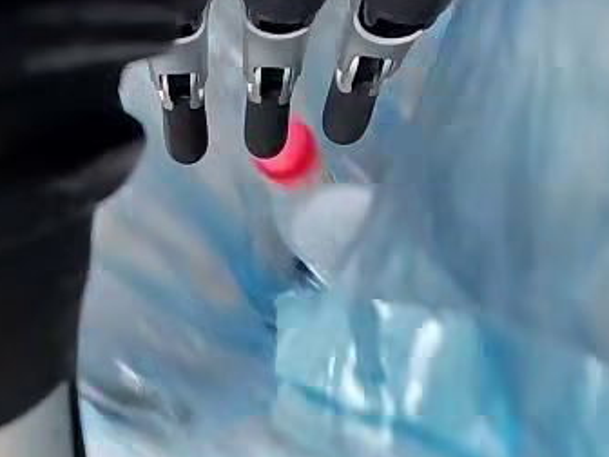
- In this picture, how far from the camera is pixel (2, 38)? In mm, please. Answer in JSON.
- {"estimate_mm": 46}
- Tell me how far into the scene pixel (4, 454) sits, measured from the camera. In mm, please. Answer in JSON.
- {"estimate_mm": 70}
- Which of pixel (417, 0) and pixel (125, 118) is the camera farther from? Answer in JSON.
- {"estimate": "pixel (417, 0)"}
